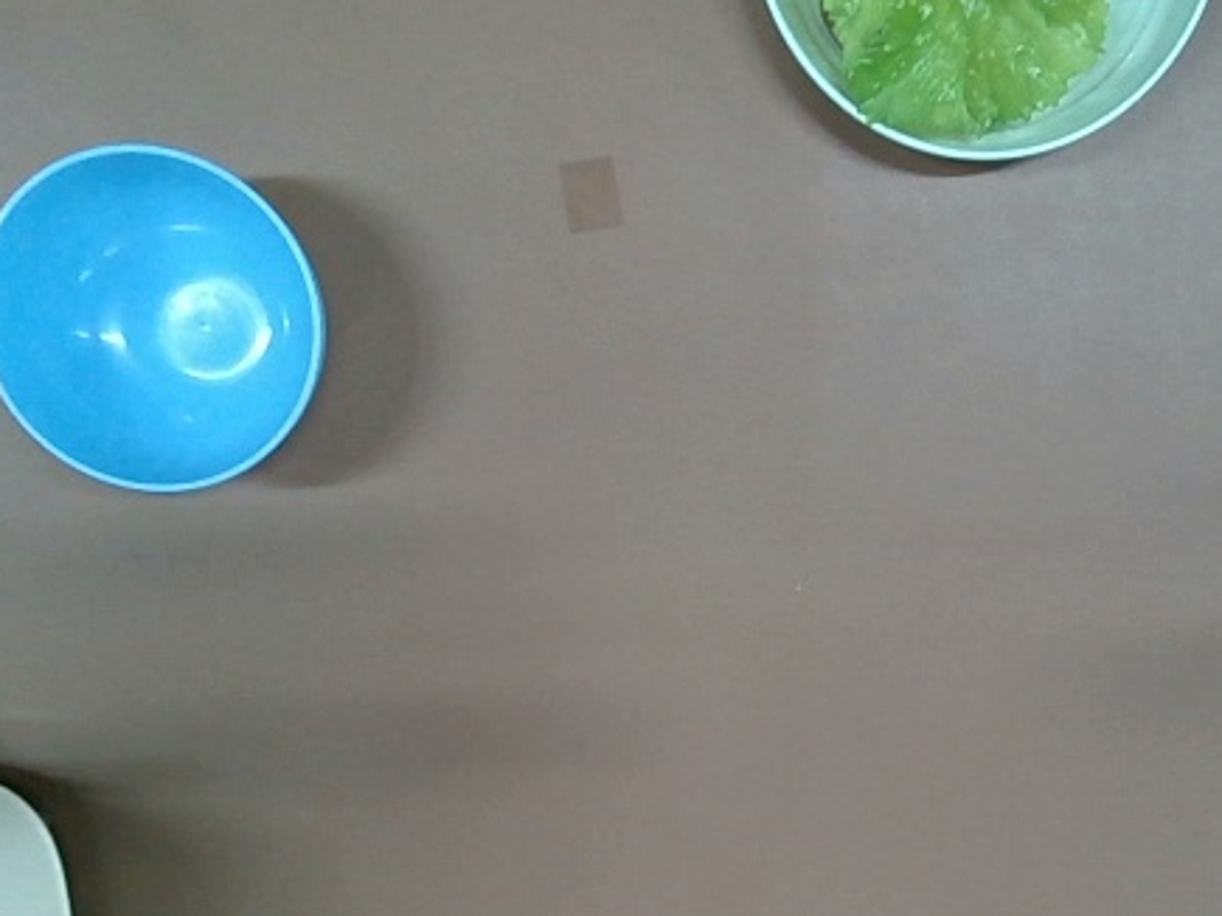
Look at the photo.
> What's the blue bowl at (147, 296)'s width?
Approximately 136 mm
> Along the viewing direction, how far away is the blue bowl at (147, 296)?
Approximately 469 mm
